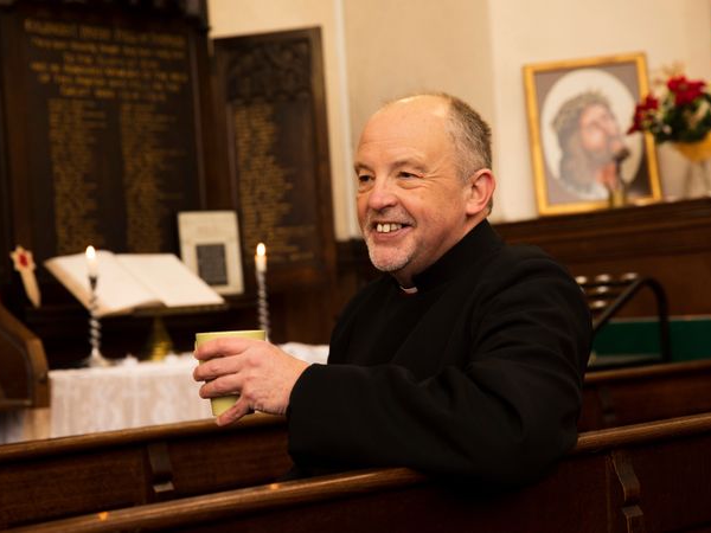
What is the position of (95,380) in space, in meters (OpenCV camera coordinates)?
(-1.04, 0.46, 4.68)

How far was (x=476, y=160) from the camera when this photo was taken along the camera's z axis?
8.15 feet

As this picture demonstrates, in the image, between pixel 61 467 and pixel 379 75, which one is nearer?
pixel 61 467

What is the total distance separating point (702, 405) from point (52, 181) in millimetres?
3900

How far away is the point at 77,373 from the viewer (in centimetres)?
473

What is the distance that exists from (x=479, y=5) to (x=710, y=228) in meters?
2.46

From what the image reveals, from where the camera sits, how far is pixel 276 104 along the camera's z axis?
7.65 metres

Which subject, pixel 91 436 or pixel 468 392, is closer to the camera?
pixel 468 392

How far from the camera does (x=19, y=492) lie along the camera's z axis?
8.94ft

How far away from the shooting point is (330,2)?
8468mm

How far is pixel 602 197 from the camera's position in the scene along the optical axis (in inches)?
337

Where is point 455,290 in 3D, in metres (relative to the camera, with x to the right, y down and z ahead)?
(0.21, 0.05, 2.44)

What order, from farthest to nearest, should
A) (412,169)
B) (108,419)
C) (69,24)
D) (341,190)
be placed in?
(341,190), (69,24), (108,419), (412,169)

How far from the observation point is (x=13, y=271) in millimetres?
6384

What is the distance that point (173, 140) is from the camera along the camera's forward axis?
728 centimetres

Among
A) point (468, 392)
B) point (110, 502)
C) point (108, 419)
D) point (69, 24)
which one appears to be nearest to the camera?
point (468, 392)

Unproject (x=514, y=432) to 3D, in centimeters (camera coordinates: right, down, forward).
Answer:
(26, 28, 194)

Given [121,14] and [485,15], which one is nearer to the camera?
[121,14]

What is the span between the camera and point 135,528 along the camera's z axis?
1745 mm

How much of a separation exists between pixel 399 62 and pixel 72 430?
4.55 m

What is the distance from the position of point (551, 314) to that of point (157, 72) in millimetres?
5483

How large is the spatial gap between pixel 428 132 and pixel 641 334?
5.29 meters

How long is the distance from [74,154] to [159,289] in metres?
1.57
